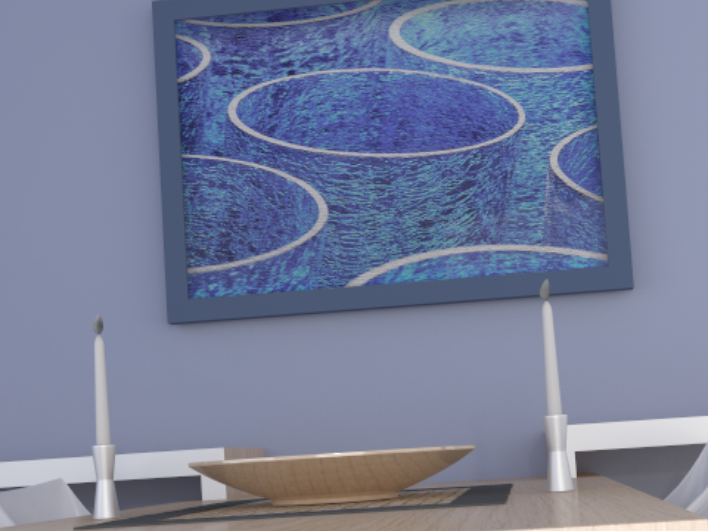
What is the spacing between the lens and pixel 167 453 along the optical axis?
3116mm

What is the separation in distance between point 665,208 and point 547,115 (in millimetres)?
401

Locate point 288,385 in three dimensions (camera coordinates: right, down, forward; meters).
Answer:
(-0.18, 0.33, 3.56)

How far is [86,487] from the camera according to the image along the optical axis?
11.8ft

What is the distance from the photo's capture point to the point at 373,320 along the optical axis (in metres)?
3.56

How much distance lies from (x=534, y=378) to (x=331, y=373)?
55 cm

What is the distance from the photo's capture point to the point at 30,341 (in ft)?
12.1

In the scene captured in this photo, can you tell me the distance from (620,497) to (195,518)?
23.3 inches

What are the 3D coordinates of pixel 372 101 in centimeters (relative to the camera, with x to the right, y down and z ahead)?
(5, -44, 357)

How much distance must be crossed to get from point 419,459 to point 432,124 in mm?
1625

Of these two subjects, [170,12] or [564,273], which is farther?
[170,12]

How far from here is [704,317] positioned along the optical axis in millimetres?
3436

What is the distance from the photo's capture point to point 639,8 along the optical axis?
357 centimetres

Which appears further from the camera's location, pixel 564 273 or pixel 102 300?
pixel 102 300

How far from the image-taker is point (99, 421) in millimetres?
2207

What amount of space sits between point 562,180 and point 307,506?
1.64 m

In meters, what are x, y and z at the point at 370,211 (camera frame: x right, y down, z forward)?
(0.05, -0.14, 3.53)

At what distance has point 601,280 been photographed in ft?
11.2

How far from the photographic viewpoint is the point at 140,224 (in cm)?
369

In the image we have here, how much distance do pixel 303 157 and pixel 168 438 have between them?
2.81 feet
